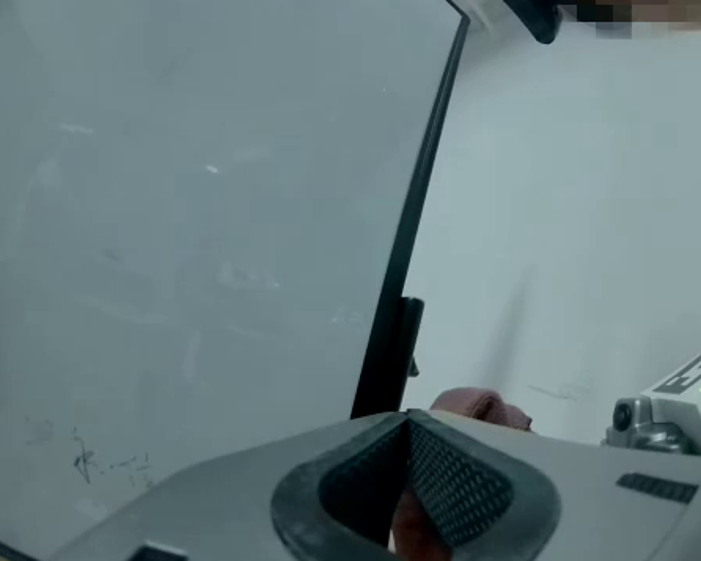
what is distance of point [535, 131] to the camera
Roughly 63.7 cm.
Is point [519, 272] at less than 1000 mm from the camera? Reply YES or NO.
YES.
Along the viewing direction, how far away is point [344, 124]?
Roughly 18.7 cm.
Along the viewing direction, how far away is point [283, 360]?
Roughly 16.1 cm.
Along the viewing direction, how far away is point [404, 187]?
Roughly 20.4 cm.
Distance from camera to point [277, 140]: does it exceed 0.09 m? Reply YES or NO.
YES.
